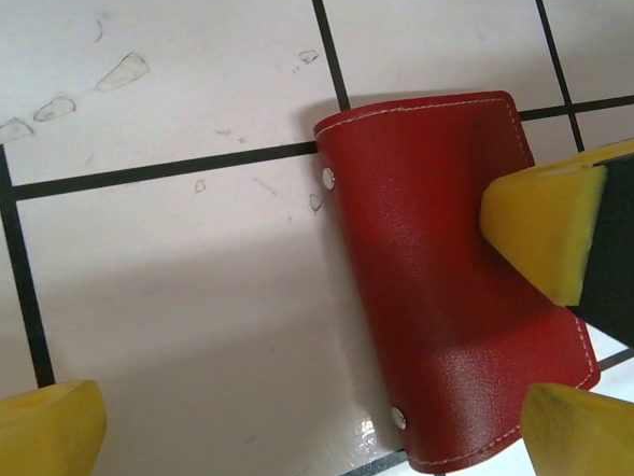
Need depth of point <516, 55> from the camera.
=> 17.0 centimeters
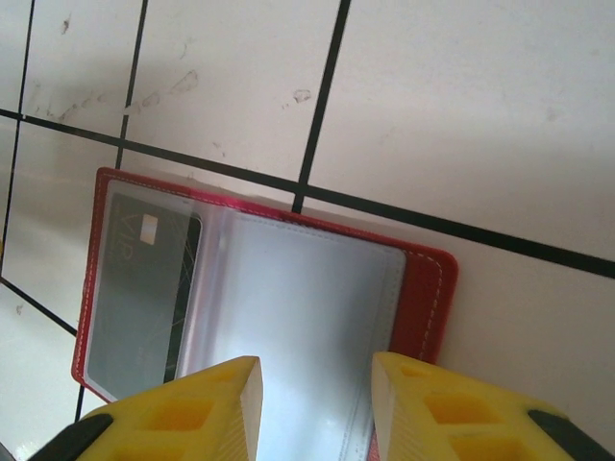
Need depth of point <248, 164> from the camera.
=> 13.7 centimeters
